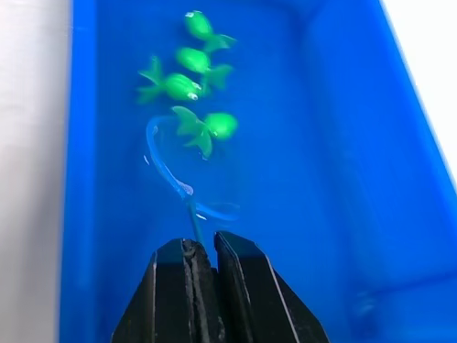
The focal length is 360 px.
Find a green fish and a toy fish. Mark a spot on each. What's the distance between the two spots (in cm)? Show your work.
Green fish: at (198, 25), depth ≈ 21.6 cm
Toy fish: at (192, 59), depth ≈ 20.7 cm
Offset across the image ≈ 2.5 cm
Depth offset = 21.6 - 20.7 = 0.9 cm
Distance = √(offset across the image² + depth offset²) = √(2.5² + 0.9²) = 2.7 cm
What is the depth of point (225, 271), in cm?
7.4
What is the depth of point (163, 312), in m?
0.062
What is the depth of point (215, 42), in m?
0.223
